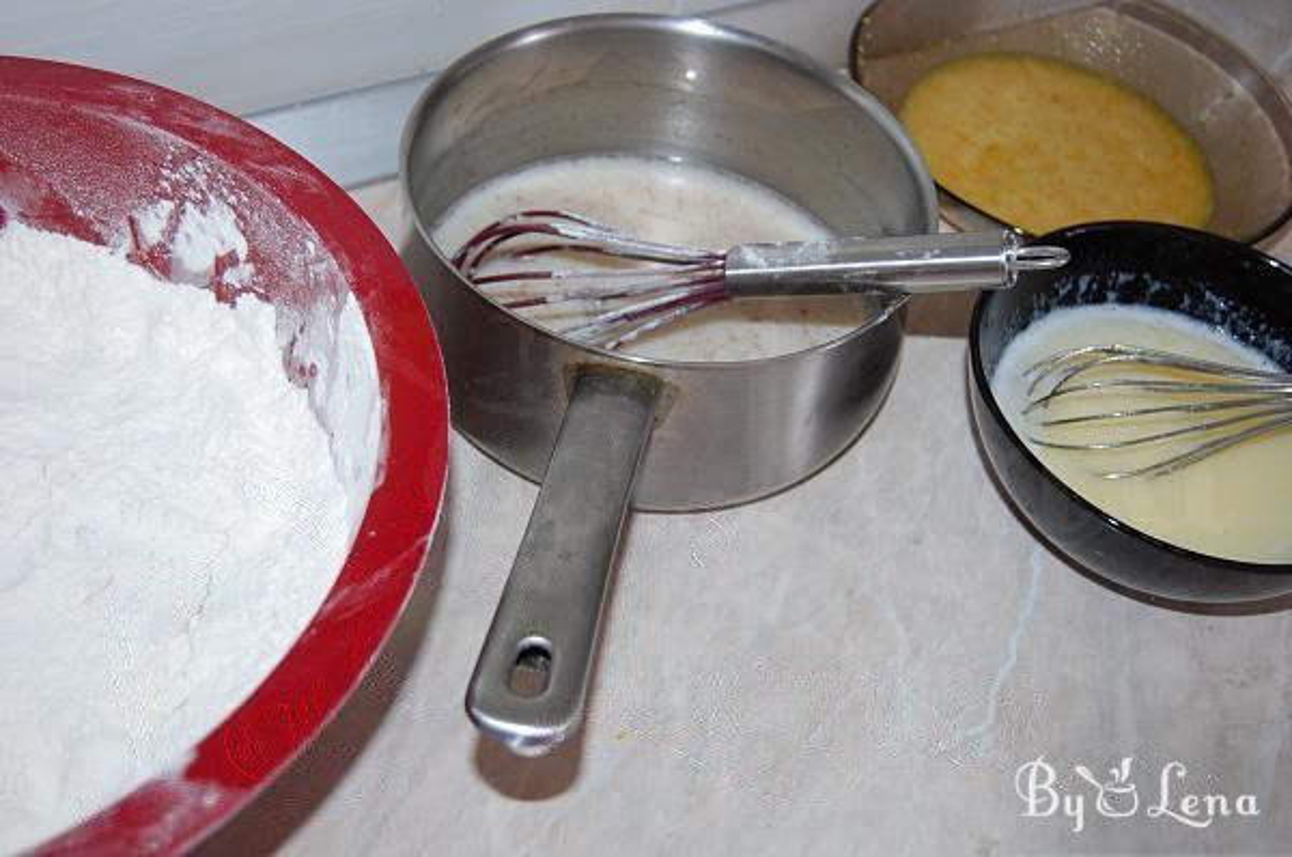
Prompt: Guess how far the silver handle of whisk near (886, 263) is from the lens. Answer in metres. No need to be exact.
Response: Approximately 0.72 m

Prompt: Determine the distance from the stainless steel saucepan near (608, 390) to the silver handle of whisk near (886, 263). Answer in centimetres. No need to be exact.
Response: Approximately 11 cm

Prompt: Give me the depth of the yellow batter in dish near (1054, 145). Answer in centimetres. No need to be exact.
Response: Approximately 91 cm

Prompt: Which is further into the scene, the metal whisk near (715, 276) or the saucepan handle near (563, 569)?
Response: The metal whisk

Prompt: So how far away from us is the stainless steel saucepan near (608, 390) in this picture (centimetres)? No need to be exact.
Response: Approximately 69 cm

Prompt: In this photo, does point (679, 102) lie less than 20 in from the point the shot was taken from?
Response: No

